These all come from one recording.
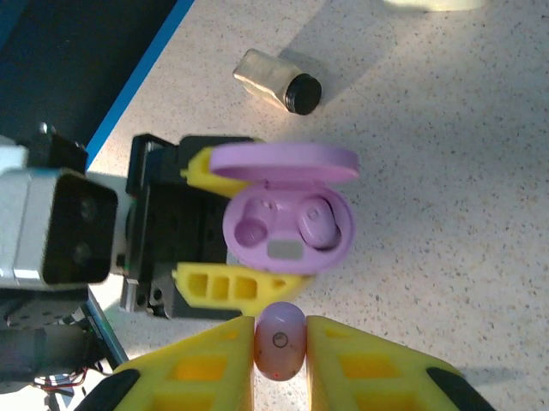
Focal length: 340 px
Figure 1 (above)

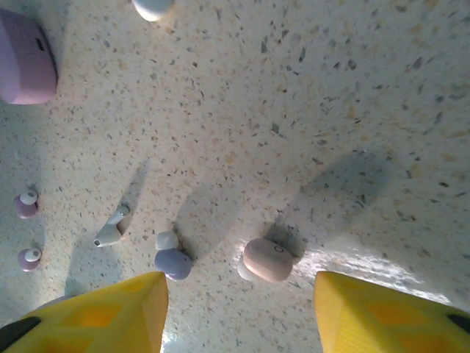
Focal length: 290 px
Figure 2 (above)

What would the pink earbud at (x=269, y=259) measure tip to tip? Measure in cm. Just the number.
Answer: 2.2
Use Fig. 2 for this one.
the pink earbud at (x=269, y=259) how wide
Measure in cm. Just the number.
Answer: 1.6
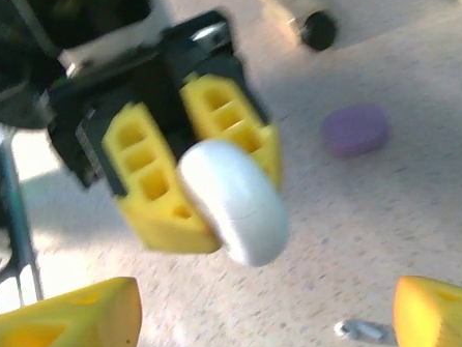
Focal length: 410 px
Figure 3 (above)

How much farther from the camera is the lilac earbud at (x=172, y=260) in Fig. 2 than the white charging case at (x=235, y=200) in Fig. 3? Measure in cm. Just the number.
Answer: 2.3
